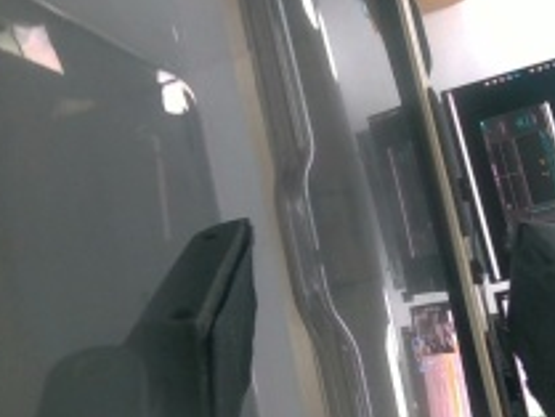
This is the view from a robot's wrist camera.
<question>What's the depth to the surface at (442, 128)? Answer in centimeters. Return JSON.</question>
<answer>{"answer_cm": 174.5}</answer>
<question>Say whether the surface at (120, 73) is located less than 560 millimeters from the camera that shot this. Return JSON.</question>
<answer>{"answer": true}</answer>
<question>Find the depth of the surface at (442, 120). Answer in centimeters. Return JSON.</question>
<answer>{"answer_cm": 174.5}</answer>
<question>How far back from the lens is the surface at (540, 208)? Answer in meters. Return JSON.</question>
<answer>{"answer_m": 1.625}</answer>
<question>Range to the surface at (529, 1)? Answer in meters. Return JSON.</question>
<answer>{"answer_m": 3.910}</answer>
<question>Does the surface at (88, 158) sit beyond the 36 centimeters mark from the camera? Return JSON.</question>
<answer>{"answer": false}</answer>
